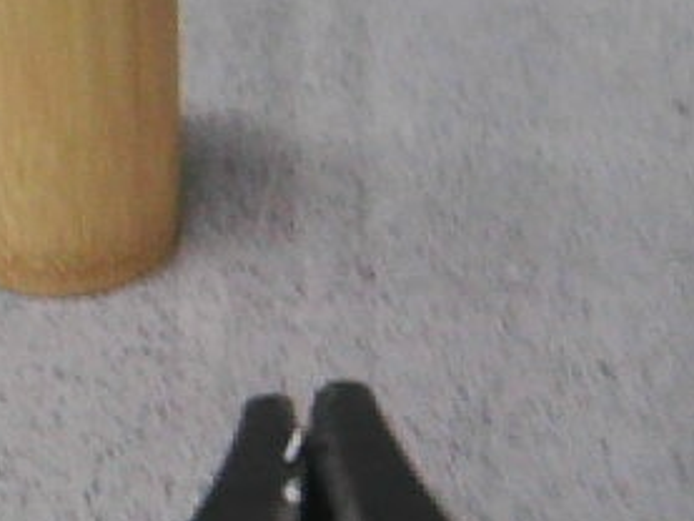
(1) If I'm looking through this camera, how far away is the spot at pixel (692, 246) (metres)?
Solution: 0.46 metres
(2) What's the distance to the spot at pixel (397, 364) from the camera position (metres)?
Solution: 0.40 metres
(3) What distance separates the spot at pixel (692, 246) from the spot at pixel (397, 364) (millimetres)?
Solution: 133 millimetres
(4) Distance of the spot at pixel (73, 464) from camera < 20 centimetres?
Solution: no
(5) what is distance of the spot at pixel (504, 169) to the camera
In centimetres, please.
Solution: 50 centimetres
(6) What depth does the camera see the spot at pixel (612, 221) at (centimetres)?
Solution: 47 centimetres
